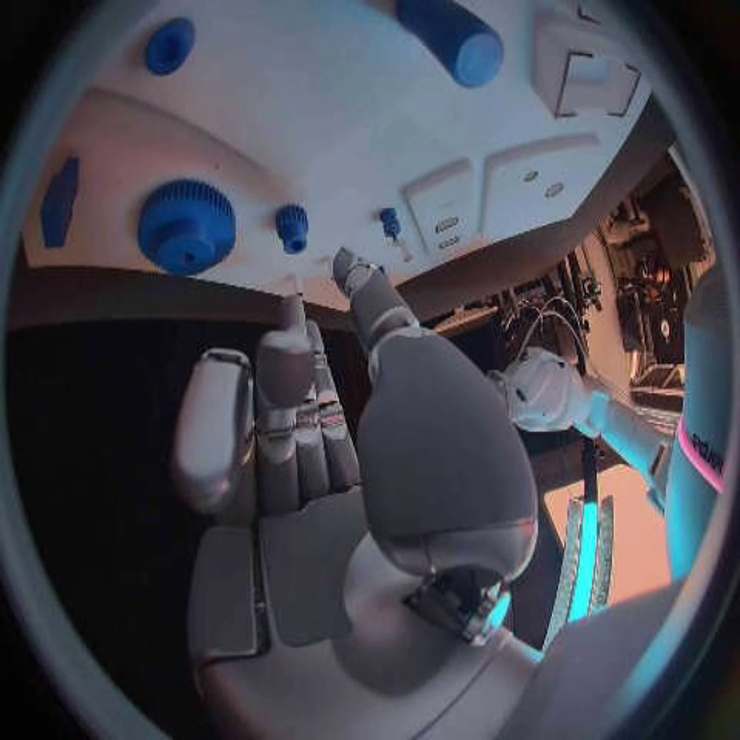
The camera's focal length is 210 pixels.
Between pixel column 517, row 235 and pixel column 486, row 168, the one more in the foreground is pixel column 486, row 168.
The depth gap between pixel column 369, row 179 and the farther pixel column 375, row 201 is two centimetres.
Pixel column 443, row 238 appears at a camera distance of nineteen centimetres.
